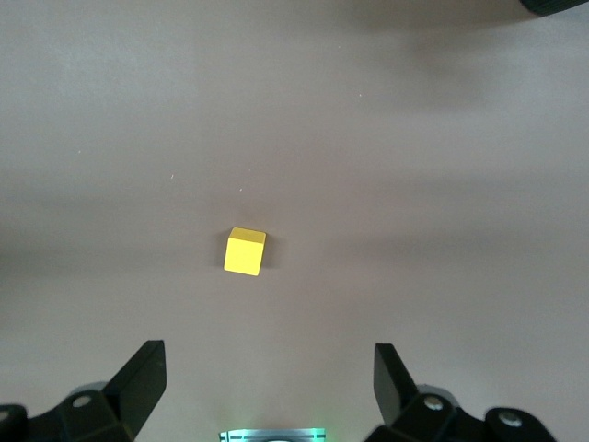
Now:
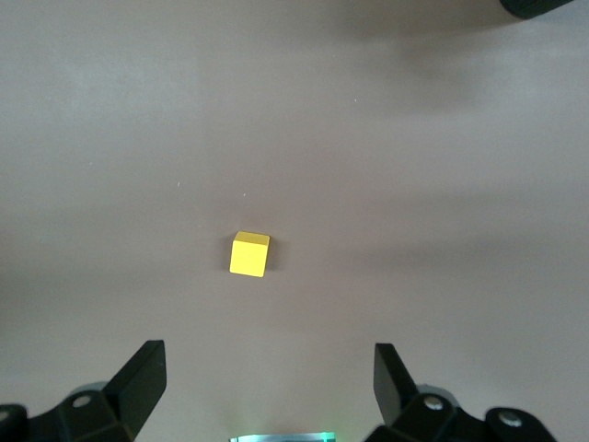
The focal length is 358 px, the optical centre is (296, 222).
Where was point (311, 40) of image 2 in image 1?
[316, 29]
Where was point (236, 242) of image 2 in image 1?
[231, 240]
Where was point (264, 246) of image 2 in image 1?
[260, 244]
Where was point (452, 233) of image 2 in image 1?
[453, 235]
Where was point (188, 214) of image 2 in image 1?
[181, 207]
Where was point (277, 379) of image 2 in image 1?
[269, 376]
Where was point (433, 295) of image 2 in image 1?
[430, 296]
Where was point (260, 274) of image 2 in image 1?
[256, 273]
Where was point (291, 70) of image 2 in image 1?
[294, 60]
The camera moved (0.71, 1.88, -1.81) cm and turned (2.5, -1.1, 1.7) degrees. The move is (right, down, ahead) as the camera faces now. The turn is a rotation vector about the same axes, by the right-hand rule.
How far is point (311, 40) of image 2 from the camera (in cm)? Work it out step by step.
In image 1: (316, 29)
Lens distortion: small
With the camera's turn undone = (316, 29) rotated by (-2.5, 1.1, -1.7) degrees = (317, 48)
Shift in y = 48 - 40 = 8 px, too small to triangulate
Estimated depth: about 47.8 cm
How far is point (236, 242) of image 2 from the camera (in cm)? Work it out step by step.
In image 1: (231, 240)
Lens distortion: small
With the camera's turn undone = (231, 240) rotated by (-2.5, 1.1, -1.7) degrees = (239, 257)
Shift in y = 257 - 242 = 15 px
Pixels from centre = 257 - 222 = 35 px
Depth = (focal length * move down - pixels from centre * move ahead) / shift = (358 * 1.88 - 35 * (-1.81)) / 15 = (673.04 - (-63.35)) / 15 = 736.39 / 15 = 49.1 cm
